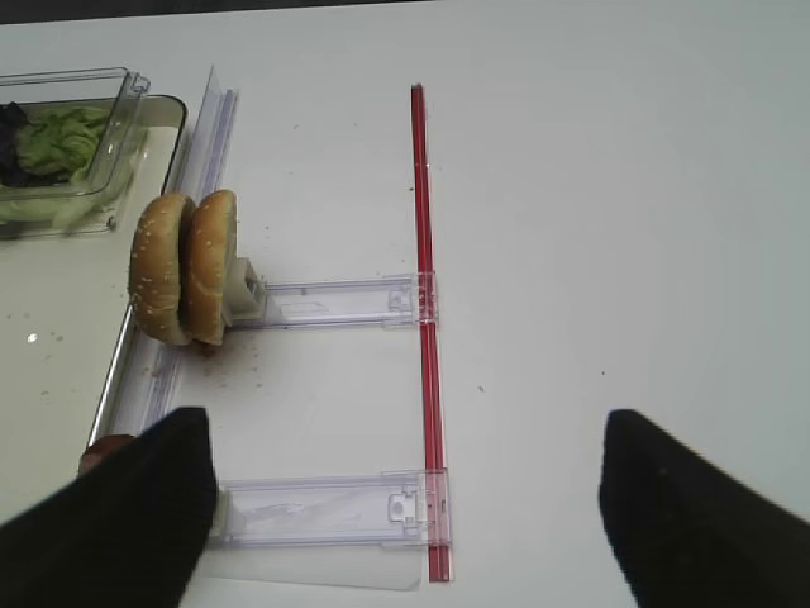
> how far sideways is the red strip from the tool tip
Give it in mm. Roughly is fine.
Best guess: 16 millimeters right.
> Work out how far the red strip is from the camera's viewpoint. Give it in mm. Roughly is fine.
Somewhere near 351 millimeters.
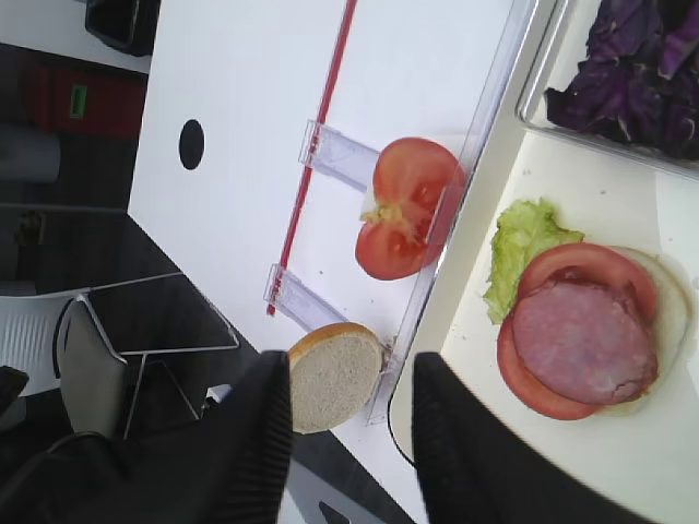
> how far sideways is the tray at x=639, y=457 from the tool tip
Give it in mm. Roughly is fine.
Best guess: 148 millimeters right.
> Work out how far the tray at x=639, y=457 is from the camera's viewpoint. Give it in mm. Roughly is fine.
Somewhere near 276 millimeters.
